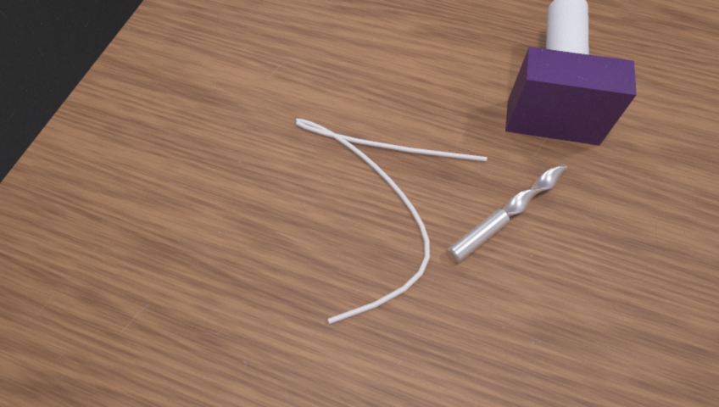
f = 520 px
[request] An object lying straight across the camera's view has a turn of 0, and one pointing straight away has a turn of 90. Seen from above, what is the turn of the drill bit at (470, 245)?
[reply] 38°.
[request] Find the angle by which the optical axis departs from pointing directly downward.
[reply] 27°.
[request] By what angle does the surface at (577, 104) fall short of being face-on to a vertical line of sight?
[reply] 90°.
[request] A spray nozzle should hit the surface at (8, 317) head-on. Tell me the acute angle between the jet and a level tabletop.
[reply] 90°.
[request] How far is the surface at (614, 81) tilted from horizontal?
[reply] 0°.
